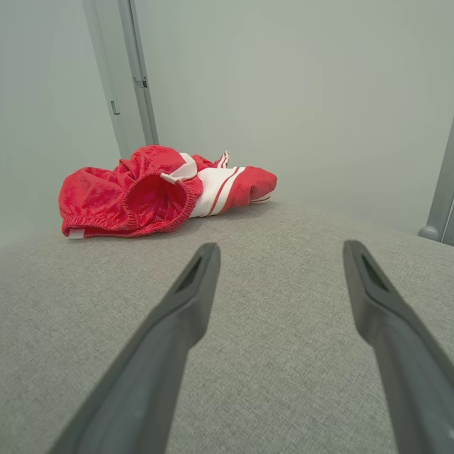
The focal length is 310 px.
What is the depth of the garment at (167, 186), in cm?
41.2
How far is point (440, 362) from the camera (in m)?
0.06
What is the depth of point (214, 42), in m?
0.84
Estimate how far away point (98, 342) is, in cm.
24.5
